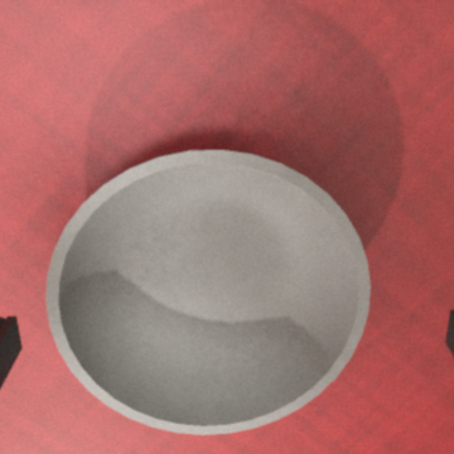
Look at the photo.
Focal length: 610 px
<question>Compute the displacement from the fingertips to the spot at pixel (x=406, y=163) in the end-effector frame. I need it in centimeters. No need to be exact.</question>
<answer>right: 5 centimetres, up: 2 centimetres and forward: 5 centimetres</answer>
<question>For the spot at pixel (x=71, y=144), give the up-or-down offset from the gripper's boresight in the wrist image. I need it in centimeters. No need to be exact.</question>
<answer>up: 3 centimetres</answer>
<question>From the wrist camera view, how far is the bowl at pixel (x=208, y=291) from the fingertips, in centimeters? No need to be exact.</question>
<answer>4 centimetres</answer>
